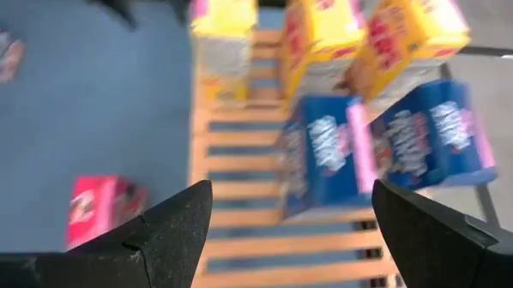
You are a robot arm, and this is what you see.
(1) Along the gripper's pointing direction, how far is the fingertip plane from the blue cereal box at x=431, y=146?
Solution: Approx. 81 mm
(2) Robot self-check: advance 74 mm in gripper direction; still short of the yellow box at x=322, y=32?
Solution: Yep
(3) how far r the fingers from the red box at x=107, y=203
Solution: Approx. 264 mm
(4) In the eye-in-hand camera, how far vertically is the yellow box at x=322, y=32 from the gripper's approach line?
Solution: Up by 63 mm
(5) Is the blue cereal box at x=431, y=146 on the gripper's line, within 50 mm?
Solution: Nope
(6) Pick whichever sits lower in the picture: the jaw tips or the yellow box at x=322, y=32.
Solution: The jaw tips
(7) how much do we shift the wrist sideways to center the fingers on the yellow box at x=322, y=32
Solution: Right by 27 mm
